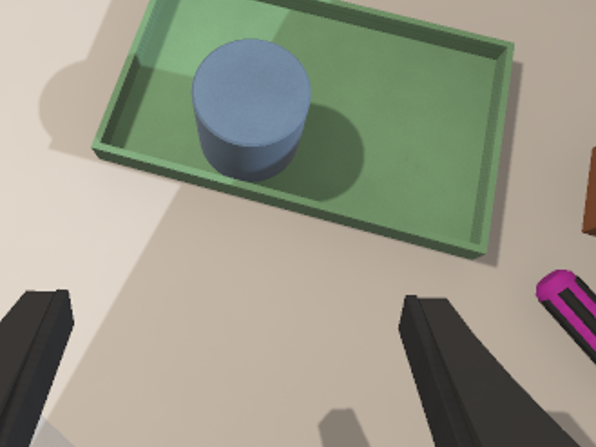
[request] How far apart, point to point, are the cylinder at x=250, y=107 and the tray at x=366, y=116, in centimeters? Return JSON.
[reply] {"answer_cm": 7.2}
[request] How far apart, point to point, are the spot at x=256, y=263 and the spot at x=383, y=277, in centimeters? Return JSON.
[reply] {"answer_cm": 5.3}
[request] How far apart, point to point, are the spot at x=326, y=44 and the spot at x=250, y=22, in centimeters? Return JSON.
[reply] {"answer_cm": 3.8}
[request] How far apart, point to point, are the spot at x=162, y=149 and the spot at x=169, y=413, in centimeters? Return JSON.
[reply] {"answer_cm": 10.7}
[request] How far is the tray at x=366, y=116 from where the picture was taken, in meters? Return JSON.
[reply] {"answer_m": 0.252}
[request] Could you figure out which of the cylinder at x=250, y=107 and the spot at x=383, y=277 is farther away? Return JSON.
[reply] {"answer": "spot at x=383, y=277"}
